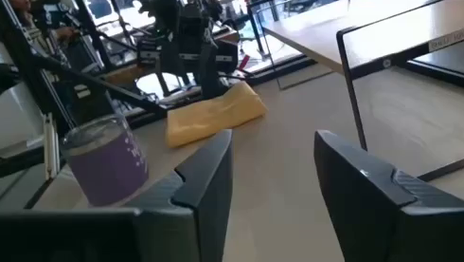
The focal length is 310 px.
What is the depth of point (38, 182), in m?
0.620
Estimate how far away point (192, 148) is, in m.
0.554
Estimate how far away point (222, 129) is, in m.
0.582
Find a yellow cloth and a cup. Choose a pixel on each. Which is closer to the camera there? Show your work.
Yellow cloth: pixel (198, 120), depth: about 60.7 cm
Cup: pixel (103, 154), depth: about 44.3 cm
Comparison: 44.3 < 60.7
Closer: cup
